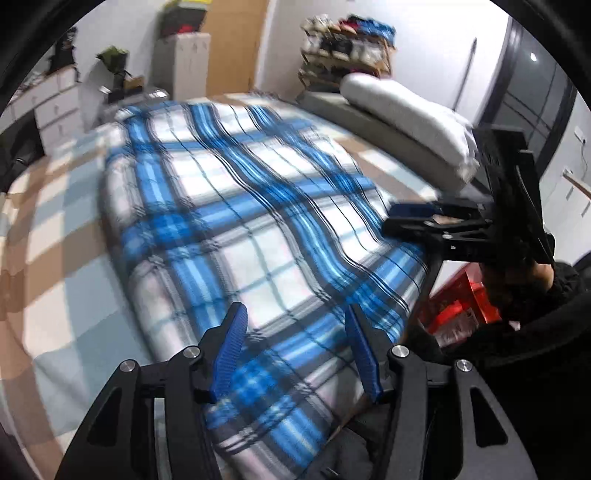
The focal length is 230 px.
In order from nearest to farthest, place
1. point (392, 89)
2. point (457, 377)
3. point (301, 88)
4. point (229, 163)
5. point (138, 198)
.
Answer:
point (457, 377) → point (138, 198) → point (229, 163) → point (392, 89) → point (301, 88)

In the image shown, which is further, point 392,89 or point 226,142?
point 392,89

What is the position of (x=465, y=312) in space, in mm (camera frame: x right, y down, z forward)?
(378, 137, 388)

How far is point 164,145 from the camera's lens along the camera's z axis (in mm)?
161

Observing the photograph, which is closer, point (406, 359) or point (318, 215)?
point (406, 359)

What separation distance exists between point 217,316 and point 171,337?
0.027 meters

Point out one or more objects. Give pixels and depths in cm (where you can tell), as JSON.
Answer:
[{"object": "grey bolster", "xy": [406, 115], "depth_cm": 32.7}, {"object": "red box", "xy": [462, 307], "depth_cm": 39.7}, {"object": "shoe rack", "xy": [347, 48]}, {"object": "bed", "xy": [48, 259]}]

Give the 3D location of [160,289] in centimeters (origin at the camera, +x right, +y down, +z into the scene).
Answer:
(-7.2, 2.0, 10.3)

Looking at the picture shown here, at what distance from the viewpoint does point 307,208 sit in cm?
16.5

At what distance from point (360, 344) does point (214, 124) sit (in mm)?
237

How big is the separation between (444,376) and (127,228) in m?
0.180

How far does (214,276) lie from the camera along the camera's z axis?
118mm

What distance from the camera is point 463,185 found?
0.305 metres

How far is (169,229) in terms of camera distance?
12.2 centimetres

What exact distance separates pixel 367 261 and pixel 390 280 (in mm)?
21

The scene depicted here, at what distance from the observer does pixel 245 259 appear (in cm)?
13.0

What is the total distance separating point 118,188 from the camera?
123 millimetres

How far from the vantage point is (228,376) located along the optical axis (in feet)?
0.249
